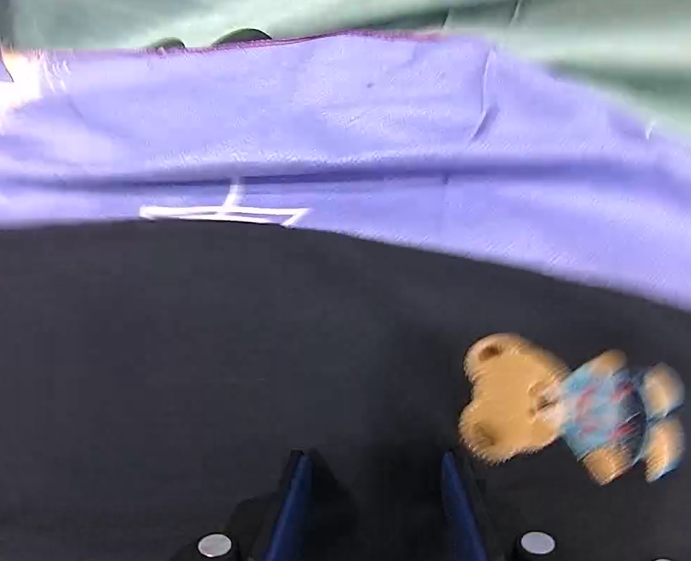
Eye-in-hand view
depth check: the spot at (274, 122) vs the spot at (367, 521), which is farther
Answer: The spot at (274, 122)
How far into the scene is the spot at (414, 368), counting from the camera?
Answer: ~5.5 in
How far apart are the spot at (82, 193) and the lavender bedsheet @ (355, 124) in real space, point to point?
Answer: ~6.4 in
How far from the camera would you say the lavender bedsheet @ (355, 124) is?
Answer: ~9.0 in
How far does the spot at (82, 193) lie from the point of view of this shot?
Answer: ~8.6 in
